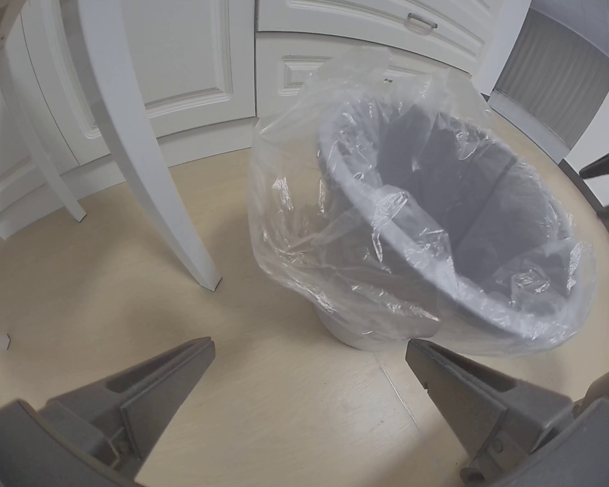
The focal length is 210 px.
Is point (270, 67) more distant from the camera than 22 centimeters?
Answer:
yes
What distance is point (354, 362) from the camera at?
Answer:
approx. 26.2 centimeters
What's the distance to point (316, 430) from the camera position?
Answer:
approx. 20.9 centimeters
